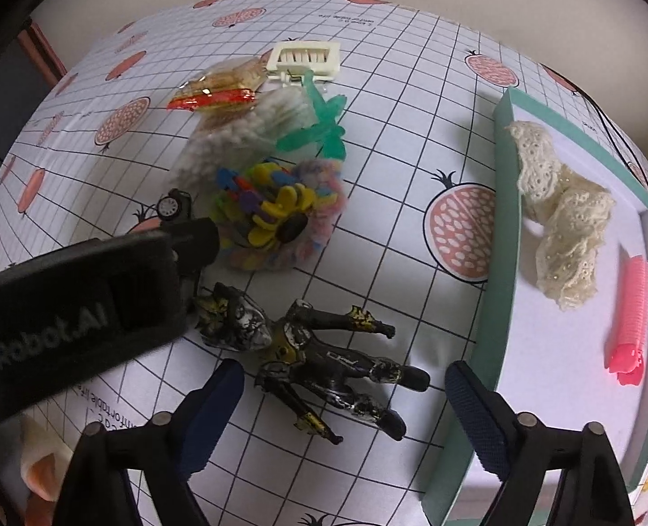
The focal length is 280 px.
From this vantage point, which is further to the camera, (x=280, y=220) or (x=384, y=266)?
(x=384, y=266)

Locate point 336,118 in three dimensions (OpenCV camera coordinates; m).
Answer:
(0.007, -0.099, 0.170)

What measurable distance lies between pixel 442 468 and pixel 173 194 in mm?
191

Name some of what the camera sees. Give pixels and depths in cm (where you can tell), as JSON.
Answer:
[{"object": "pink hair roller", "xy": [631, 318]}, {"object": "cream hair clip", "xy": [304, 61], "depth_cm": 16.2}, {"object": "teal tray", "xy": [499, 220], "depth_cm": 13.5}]

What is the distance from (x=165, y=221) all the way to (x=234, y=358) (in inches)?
2.98

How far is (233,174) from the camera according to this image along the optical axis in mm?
117

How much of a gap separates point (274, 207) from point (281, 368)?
0.212 ft

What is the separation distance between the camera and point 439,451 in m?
0.11

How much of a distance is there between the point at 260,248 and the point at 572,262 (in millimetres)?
146

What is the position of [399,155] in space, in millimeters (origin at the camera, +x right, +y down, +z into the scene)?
(46, -68, 160)

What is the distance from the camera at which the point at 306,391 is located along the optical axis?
12.2cm

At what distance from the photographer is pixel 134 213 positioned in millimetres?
157

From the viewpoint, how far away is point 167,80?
20.6cm

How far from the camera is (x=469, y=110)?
174 mm

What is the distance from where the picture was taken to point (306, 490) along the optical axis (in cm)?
10.6

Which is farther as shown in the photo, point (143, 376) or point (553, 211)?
point (143, 376)

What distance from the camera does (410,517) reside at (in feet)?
0.32
